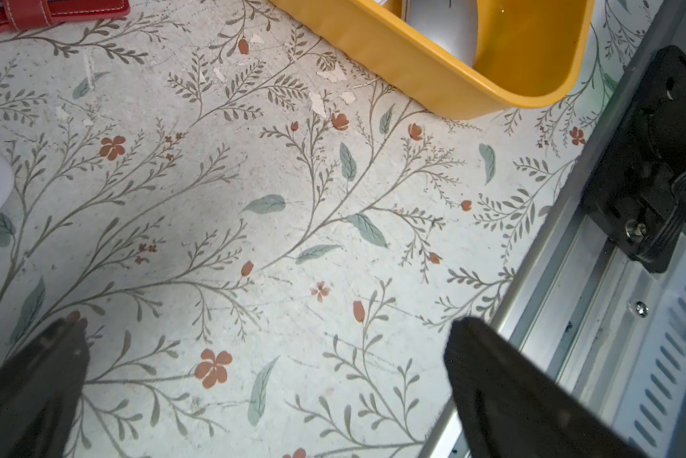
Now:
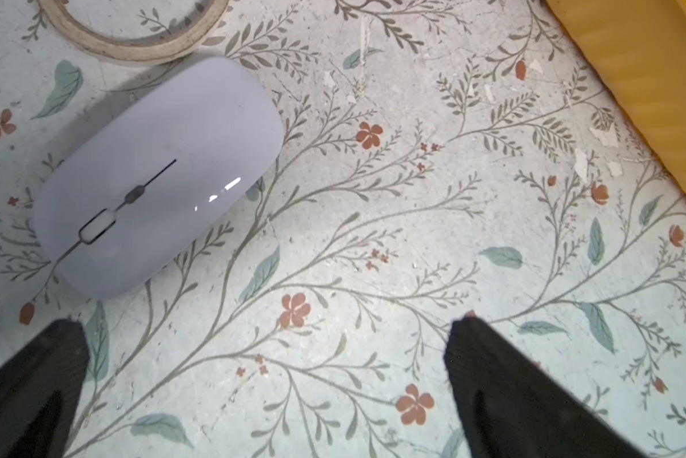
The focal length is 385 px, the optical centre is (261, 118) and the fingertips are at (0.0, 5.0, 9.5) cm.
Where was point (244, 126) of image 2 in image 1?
out of view
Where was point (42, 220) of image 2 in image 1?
out of view
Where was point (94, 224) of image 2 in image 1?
out of view
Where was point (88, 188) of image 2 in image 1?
out of view
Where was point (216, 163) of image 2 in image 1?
out of view
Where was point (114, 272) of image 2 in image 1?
out of view
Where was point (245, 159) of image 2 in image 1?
out of view
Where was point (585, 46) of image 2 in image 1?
[288, 10]
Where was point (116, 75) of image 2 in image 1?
out of view
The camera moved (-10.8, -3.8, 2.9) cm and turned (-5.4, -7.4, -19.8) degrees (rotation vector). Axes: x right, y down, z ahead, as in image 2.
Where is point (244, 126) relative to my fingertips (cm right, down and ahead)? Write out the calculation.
In image 1: out of view, so can't triangulate
Depth by eye ≈ 16.9 cm
Right of the camera = (x − centre x) × depth ÷ focal length = (244 − 261) × 16.9 ÷ 385 = -0.7 cm
Down from the camera = (y − centre y) × depth ÷ focal length = (126 − 118) × 16.9 ÷ 385 = 0.4 cm
From the fingertips = (right, down, depth) − fingertips = (-0.7, 0.4, 16.9) − (0.0, 5.0, 9.5) = (-0.7, -4.6, 7.4) cm
Would closing now pinch that exact spot? no
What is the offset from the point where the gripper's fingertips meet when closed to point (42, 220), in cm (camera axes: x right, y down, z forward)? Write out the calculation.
In image 1: out of view, so can't triangulate
Depth by eye ≈ 15.1 cm
Right of the camera ≈ -8.6 cm
Down from the camera ≈ 3.8 cm
From the fingertips = (right, down, depth) − fingertips = (-8.6, 3.8, 15.1) − (0.0, 5.0, 9.5) = (-8.6, -1.2, 5.6) cm
Would closing now pinch that exact spot? no
